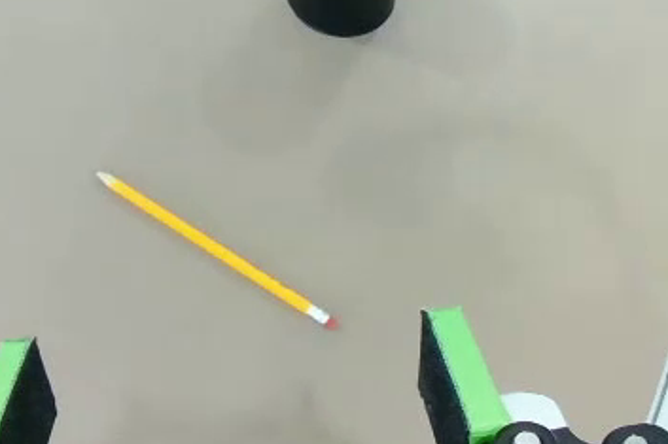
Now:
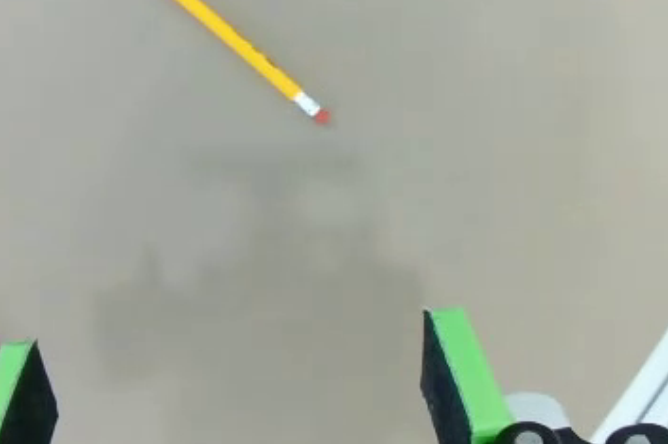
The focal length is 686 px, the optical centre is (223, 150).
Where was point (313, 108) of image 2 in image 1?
[323, 317]
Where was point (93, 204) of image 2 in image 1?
[148, 420]
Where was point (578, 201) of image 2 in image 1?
[545, 348]
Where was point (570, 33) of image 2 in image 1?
[513, 219]
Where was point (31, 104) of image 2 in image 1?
[82, 342]
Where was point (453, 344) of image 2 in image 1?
on the gripper
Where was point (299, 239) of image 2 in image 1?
[327, 423]
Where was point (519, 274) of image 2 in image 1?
hidden
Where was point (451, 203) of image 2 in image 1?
hidden
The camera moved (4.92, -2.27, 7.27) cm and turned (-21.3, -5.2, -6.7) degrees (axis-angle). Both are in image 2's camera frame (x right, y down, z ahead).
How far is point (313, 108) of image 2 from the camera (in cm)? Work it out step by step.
Same point in image 1: (323, 317)
Lens distortion: small
Corrected for the turn = (323, 317) rotated by (21.3, 5.2, 6.7) degrees = (380, 73)
Parallax in x = 380 - 313 = 67 px
Pixels from centre = 380 - 223 = 157 px
Depth = (focal length × move right - pixels from centre × move ahead) / parallax = (686 × 4.92 - 157 × 7.27) / 67 = (3375.12 - 1141.39) / 67 = 2233.73 / 67 = 33.3 cm
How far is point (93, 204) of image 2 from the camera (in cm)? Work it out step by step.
Same point in image 1: (148, 420)
Lens distortion: too large to triangulate
Depth ≈ 34.9 cm
